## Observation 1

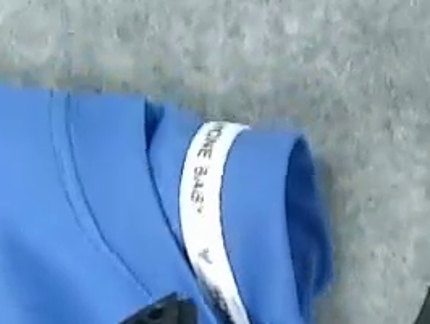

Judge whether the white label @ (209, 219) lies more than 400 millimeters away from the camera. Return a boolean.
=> false
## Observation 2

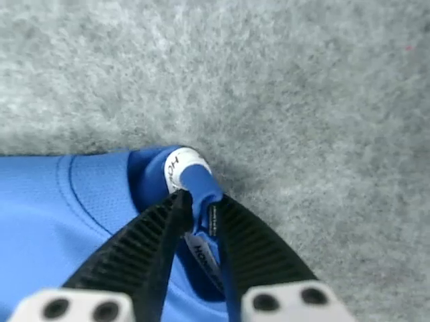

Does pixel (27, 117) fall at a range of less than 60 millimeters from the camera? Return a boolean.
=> false
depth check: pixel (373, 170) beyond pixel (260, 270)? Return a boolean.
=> true
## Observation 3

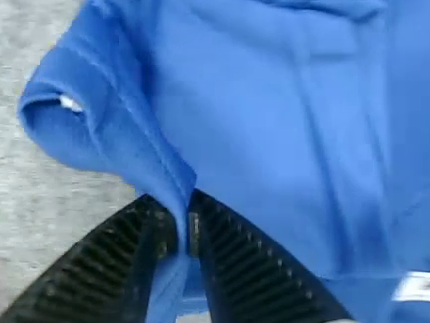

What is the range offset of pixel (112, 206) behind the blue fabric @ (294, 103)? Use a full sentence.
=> The front-to-back separation from the blue fabric @ (294, 103) back to pixel (112, 206) is 33 millimeters.
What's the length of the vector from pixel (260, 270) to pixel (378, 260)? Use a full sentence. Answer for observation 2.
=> The distance from pixel (260, 270) to pixel (378, 260) is 82 millimeters.
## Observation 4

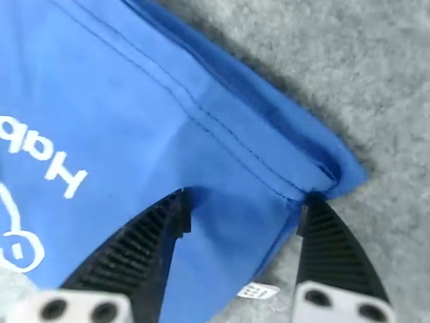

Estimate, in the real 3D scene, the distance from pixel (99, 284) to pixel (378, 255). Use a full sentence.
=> The Euclidean distance from pixel (99, 284) to pixel (378, 255) measures 103 millimeters.
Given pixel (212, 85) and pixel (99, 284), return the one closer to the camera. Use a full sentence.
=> Of pixel (212, 85) and pixel (99, 284), nearest the camera position is pixel (99, 284).
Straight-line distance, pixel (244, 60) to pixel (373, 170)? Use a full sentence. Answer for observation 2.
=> The straight-line distance between pixel (244, 60) and pixel (373, 170) is 66 millimeters.
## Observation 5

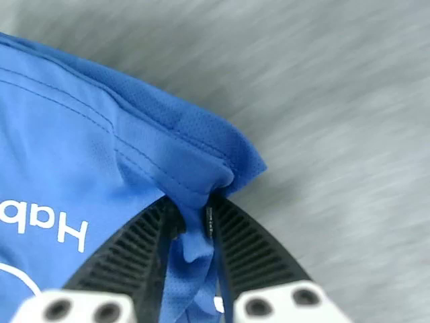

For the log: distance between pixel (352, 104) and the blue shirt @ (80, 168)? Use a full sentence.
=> Going straight from pixel (352, 104) to the blue shirt @ (80, 168) covers 132 millimeters.
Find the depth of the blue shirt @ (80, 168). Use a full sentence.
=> Seen from the camera, the blue shirt @ (80, 168) lies at a depth of 154 millimeters.
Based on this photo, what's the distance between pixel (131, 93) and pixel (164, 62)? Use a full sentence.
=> The distance from pixel (131, 93) to pixel (164, 62) is 23 millimeters.
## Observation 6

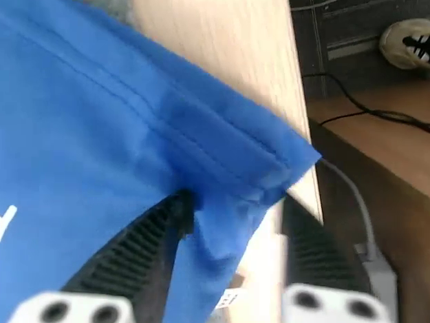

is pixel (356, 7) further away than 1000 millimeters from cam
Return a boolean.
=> false
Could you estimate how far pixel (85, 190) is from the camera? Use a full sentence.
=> Pixel (85, 190) has a depth from the camera of 150 millimeters.
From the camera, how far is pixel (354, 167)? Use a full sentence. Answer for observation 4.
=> The range from the camera to pixel (354, 167) is 113 millimeters.
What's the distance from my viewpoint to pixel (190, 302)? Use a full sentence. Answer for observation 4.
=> The distance between the lens and pixel (190, 302) is 144 millimeters.
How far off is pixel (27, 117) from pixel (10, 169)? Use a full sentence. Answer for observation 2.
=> A string stretched from pixel (10, 169) to pixel (27, 117) would measure 24 millimeters.
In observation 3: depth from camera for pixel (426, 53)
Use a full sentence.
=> Measured from the camera, pixel (426, 53) is 139 millimeters away.
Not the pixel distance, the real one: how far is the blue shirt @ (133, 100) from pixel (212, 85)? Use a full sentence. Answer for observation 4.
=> The real-world distance between the blue shirt @ (133, 100) and pixel (212, 85) is approximately 36 millimeters.
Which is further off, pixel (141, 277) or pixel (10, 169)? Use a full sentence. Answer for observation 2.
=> Between pixel (10, 169) and pixel (141, 277), the one that lies farther from the camera is pixel (10, 169).
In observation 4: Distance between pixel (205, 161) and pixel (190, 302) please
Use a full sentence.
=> The segment joining pixel (205, 161) and pixel (190, 302) has a length of 68 millimeters.
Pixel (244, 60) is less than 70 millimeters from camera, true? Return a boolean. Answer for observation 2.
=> false
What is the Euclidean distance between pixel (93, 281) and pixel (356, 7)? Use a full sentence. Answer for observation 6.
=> The straight-line distance between pixel (93, 281) and pixel (356, 7) is 845 millimeters.
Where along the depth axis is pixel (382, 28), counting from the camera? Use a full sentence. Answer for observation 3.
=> The camera is separated from pixel (382, 28) by 136 millimeters.
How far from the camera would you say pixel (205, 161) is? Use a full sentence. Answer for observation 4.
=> Pixel (205, 161) lies at roughly 128 millimeters from the camera.
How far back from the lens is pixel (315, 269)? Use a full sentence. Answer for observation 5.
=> Pixel (315, 269) lies at roughly 158 millimeters from the camera.
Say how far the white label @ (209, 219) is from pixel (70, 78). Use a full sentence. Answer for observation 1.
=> Going straight from the white label @ (209, 219) to pixel (70, 78) covers 57 millimeters.
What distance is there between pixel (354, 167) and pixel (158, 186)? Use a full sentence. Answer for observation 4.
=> The 3D distance between pixel (354, 167) and pixel (158, 186) comes to 81 millimeters.
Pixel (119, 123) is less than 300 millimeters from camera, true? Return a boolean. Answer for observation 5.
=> true
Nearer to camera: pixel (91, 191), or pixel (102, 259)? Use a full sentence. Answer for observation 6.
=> Of pixel (102, 259) and pixel (91, 191), the one nearer the lens is pixel (102, 259).
